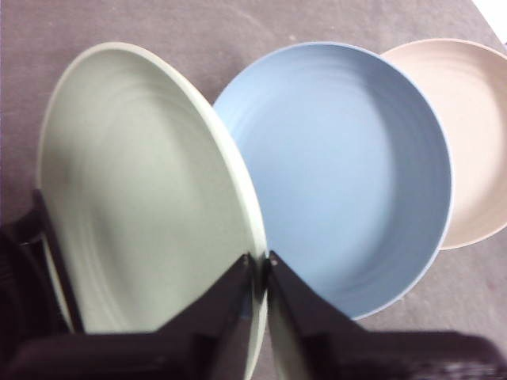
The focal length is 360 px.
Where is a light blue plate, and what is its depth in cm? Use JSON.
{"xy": [341, 140], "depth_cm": 27.0}
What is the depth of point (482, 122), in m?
0.343
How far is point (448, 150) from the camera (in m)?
0.210
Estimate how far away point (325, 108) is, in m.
0.273
